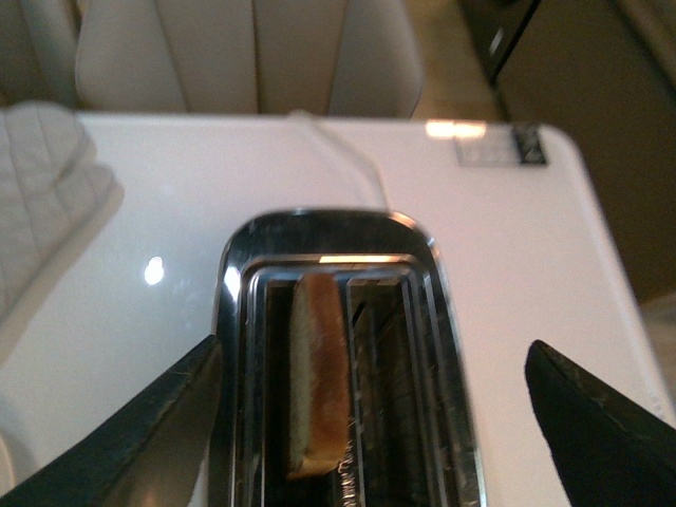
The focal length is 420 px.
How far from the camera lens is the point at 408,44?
616 millimetres

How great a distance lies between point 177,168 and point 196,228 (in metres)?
0.092

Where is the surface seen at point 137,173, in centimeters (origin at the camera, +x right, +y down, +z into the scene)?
(-24.7, -10.4, 51.5)

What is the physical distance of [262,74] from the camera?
68.3 centimetres

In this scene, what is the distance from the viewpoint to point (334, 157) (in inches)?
22.11

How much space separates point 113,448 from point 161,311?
1.352 feet

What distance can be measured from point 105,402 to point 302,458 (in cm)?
28.4

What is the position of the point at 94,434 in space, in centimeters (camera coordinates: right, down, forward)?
(-3.9, 2.9, 6.7)

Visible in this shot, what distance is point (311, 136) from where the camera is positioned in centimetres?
57.2

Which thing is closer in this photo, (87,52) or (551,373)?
(551,373)

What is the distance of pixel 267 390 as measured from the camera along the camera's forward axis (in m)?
0.252

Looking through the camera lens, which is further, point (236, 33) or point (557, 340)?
point (236, 33)

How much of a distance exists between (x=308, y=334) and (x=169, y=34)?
0.581 meters

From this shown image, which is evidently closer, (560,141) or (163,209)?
(163,209)

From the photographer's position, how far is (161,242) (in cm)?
48.0

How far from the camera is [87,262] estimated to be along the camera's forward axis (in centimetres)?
45.8

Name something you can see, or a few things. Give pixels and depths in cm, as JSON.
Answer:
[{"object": "toaster", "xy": [238, 318], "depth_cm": 25.8}, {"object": "bread", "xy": [319, 370], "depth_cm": 20.0}]

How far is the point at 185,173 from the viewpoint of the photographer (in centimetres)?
52.4
